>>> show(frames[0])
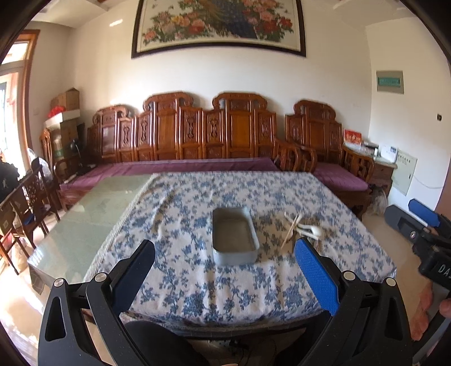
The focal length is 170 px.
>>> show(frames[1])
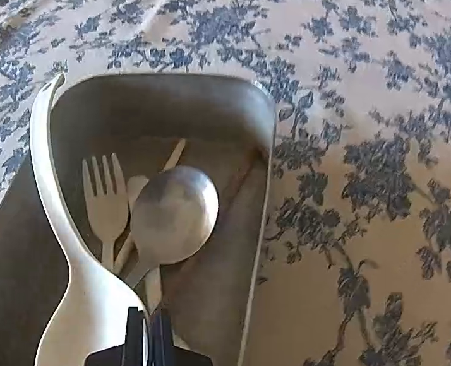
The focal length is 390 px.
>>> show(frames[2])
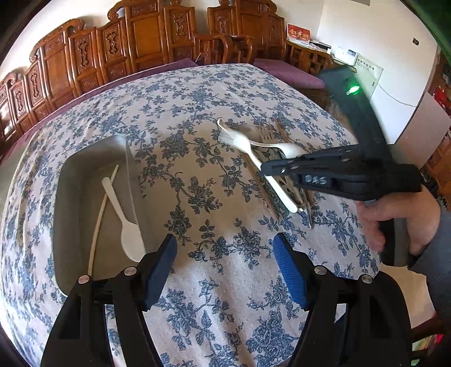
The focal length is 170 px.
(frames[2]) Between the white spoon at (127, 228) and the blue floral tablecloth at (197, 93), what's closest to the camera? The white spoon
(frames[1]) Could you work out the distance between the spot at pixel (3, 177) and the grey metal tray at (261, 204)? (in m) Around 0.18 m
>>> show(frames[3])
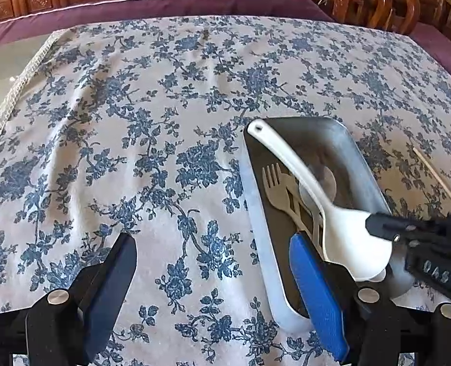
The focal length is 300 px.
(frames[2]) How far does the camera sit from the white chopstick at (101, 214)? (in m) Around 0.20 m
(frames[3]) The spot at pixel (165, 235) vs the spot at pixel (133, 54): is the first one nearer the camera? Yes
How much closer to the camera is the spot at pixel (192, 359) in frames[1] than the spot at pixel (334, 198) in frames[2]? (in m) 0.14 m
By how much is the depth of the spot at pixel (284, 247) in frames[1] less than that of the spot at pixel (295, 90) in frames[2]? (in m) 0.26 m
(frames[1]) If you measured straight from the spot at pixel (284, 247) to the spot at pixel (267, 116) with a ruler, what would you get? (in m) Around 0.07 m
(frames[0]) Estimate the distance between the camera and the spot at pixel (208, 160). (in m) Around 1.59 m
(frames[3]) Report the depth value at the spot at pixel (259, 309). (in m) Around 0.24 m
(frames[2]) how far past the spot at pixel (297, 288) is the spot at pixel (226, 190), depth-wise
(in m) Around 0.16 m
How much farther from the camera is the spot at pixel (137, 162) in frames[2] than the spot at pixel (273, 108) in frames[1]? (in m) 0.06 m
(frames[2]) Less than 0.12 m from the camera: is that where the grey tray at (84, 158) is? No
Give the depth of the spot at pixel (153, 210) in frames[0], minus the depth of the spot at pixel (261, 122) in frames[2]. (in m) 0.33 m
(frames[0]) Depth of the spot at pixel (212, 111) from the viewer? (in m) Around 1.52 m
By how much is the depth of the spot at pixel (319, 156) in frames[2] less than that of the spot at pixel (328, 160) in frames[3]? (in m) 0.17 m
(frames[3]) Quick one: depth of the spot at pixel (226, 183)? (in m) Around 0.33 m
